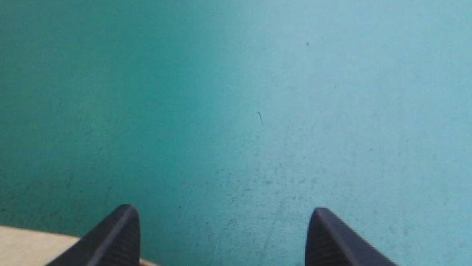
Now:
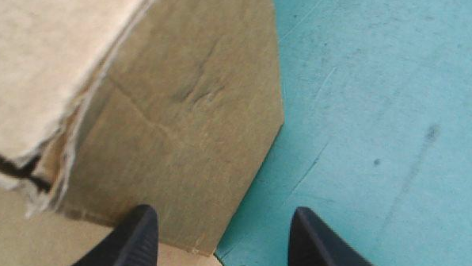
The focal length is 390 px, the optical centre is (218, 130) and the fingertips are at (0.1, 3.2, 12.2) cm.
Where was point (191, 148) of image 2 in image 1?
out of view
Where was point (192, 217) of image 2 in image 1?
out of view
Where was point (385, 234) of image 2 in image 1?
out of view
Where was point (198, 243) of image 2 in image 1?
out of view
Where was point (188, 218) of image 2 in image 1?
out of view
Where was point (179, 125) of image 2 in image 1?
out of view
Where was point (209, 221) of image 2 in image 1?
out of view
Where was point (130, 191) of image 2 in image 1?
out of view
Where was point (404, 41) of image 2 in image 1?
[258, 205]
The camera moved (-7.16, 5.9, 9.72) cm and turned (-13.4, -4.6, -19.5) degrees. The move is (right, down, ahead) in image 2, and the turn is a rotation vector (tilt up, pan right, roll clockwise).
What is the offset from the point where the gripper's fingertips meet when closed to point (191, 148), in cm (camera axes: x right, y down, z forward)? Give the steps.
In image 1: out of view, so can't triangulate
Estimated depth: about 13.2 cm
Right of the camera = (x - centre x) * depth / focal length = (191 - 218) * 13.2 / 390 = -0.9 cm
Down from the camera = (y - centre y) * depth / focal length = (148 - 130) * 13.2 / 390 = 0.6 cm
From the fingertips = (right, down, depth) - fingertips = (-0.9, 0.6, 13.2) - (0.1, 3.2, 12.2) = (-1.0, -2.6, 1.0) cm
Would the fingertips close on that exact spot? no
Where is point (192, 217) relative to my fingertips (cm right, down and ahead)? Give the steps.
In image 1: out of view, so can't triangulate
Estimated depth: about 17.4 cm
Right of the camera = (x - centre x) * depth / focal length = (192 - 218) * 17.4 / 390 = -1.2 cm
Down from the camera = (y - centre y) * depth / focal length = (217 - 130) * 17.4 / 390 = 3.9 cm
From the fingertips = (right, down, depth) - fingertips = (-1.2, 3.9, 17.4) - (0.1, 3.2, 12.2) = (-1.3, 0.7, 5.2) cm
Would the fingertips close on that exact spot? no
